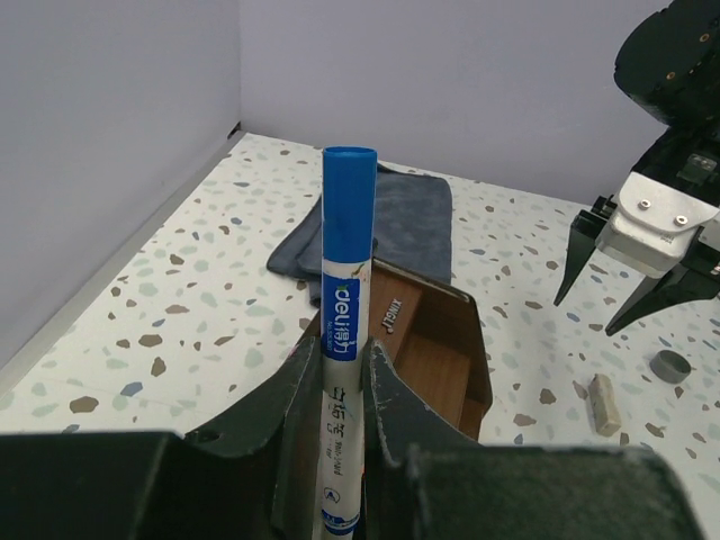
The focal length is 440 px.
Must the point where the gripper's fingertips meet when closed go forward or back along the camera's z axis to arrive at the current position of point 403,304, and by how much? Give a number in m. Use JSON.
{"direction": "forward", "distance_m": 0.124}

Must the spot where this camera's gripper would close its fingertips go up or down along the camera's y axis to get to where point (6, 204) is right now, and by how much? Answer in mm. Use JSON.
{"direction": "up", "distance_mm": 76}

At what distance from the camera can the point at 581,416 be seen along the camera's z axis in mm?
390

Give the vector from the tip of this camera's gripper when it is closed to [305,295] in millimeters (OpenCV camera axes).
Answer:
(-55, -2, 303)

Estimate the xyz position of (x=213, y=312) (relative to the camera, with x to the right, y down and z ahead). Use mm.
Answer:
(-145, 37, 413)

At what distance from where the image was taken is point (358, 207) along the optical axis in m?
0.116

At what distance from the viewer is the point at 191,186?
1.892 ft

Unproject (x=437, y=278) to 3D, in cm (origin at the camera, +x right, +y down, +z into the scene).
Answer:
(7.7, 0.6, 48.8)

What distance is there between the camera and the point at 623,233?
241 mm

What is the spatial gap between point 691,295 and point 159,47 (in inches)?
21.74

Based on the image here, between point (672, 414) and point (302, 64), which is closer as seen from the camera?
point (672, 414)

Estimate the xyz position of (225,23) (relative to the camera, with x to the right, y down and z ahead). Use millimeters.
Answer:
(-207, -367, 636)

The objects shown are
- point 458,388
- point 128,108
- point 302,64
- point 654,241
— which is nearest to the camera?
point 654,241

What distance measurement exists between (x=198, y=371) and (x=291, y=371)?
287mm

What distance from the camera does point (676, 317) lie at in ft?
1.729

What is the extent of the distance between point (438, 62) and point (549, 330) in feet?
1.479

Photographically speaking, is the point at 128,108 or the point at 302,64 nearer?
the point at 128,108

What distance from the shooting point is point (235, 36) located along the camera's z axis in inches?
26.71

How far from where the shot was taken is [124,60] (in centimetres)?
42.2

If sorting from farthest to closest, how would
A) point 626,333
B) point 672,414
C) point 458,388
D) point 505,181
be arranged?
point 505,181 > point 626,333 > point 672,414 > point 458,388

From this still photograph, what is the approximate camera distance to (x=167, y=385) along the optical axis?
0.347 m

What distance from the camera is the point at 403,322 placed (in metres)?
0.260

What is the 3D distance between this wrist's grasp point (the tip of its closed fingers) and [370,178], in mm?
60

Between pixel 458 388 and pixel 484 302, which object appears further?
pixel 484 302

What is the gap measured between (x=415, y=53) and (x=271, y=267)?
43.5 centimetres

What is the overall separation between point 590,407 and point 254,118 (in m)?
0.681

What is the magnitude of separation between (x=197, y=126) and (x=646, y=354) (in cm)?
63.4
